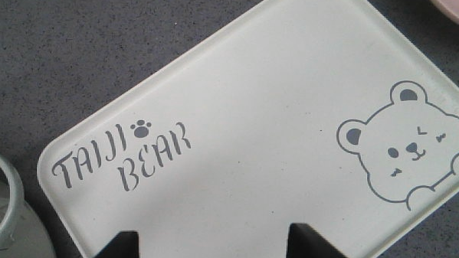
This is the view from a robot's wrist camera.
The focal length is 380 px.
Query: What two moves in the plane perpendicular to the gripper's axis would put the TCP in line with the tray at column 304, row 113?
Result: 9.8 centimetres to the right, 2.7 centimetres down
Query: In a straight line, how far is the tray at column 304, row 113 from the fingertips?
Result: 28.4 centimetres
